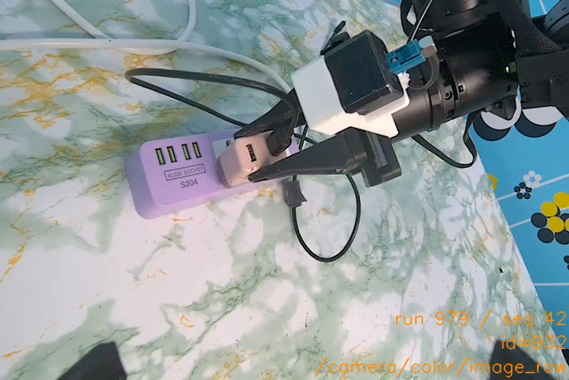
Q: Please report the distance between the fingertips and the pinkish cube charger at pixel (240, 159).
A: 193 mm
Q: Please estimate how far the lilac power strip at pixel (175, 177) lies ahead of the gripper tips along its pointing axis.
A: 189 mm
